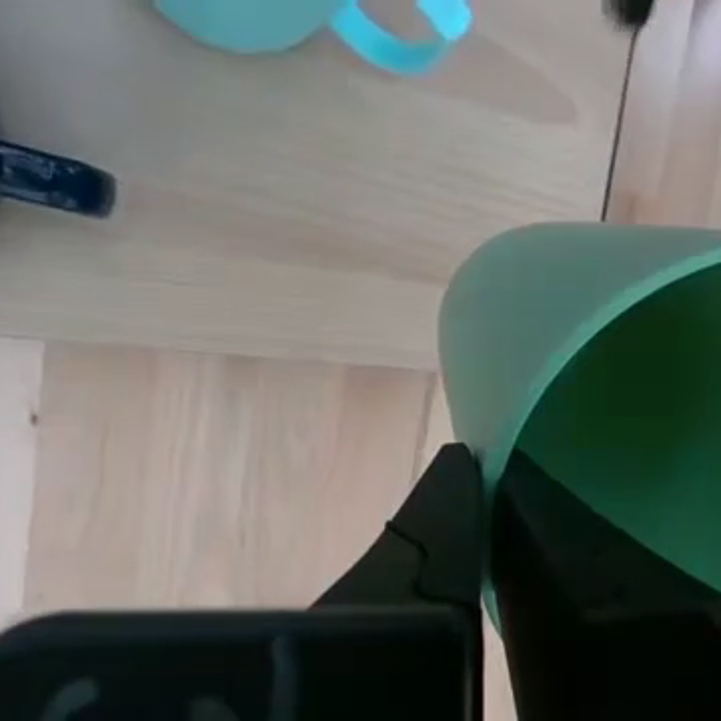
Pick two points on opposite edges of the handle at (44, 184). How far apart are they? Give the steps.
Physical span ≈ 1.4 cm
Opposite edges: (39, 204), (52, 155)
Span in pixels = sqrt((52 - 39)^2 + (204 - 155)^2) = 51 px
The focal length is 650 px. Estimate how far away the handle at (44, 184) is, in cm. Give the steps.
Distance from the camera = focal length * physical span / span in pixels = 650 * 1.4 / 51 = 17.8 cm
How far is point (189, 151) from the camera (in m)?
0.251
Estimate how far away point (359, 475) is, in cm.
35.6
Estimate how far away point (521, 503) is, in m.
0.082
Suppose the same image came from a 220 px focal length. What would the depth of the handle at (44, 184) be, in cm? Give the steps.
Distance from the camera = focal length * physical span / span in pixels = 220 * 1.4 / 51 = 6.0 cm
